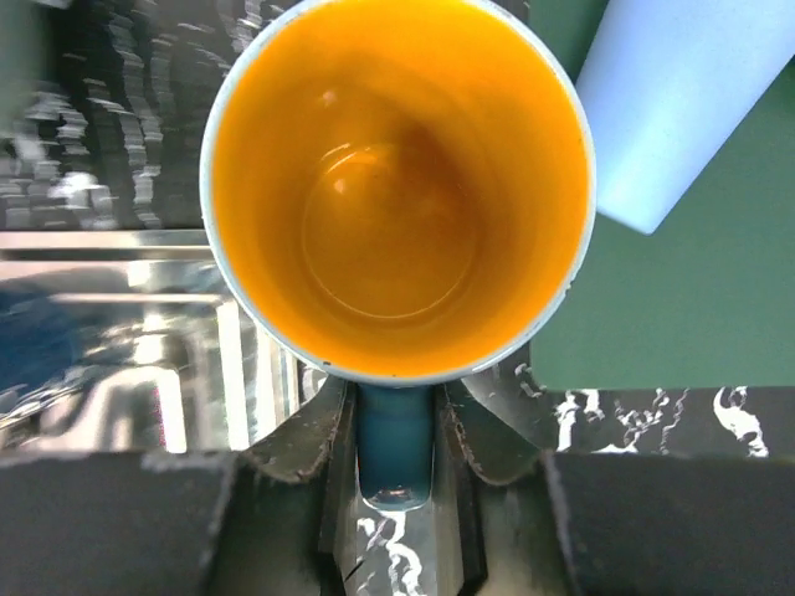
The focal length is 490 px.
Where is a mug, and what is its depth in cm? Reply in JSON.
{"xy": [399, 179], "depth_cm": 15.0}
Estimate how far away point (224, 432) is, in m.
0.32
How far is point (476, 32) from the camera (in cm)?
9.7
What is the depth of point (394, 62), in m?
0.11
